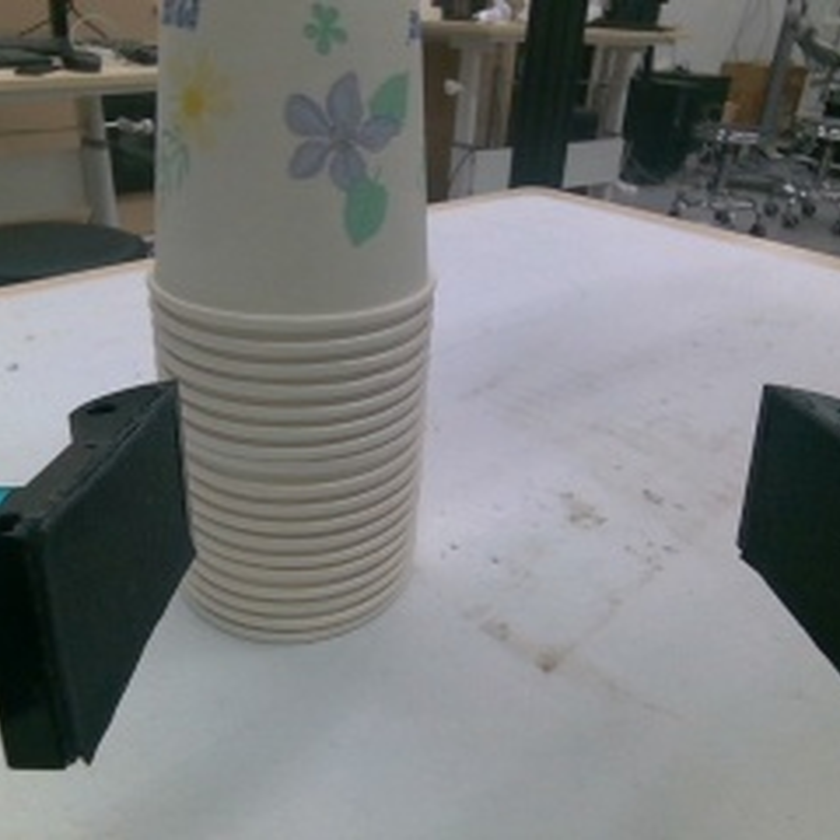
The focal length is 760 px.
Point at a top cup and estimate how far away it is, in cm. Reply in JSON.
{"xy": [288, 75], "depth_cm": 14.7}
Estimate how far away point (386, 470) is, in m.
0.198
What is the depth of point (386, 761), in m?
0.179
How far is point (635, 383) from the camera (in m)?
0.366
